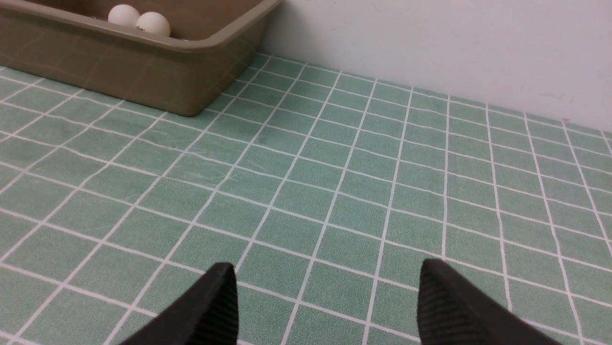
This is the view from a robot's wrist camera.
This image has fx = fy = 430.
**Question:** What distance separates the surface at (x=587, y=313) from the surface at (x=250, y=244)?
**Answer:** 0.249 m

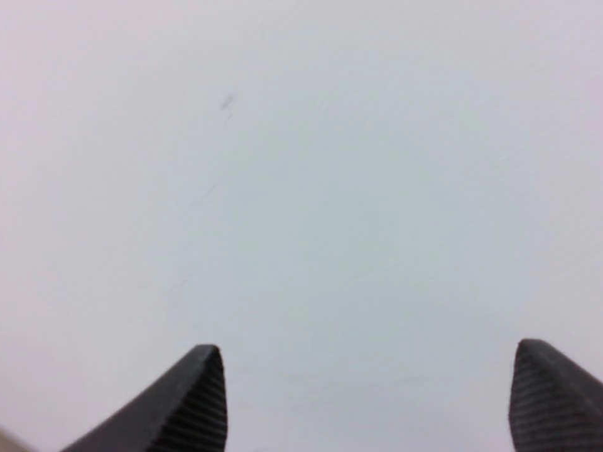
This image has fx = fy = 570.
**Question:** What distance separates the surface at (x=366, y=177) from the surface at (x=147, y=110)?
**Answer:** 0.123 m

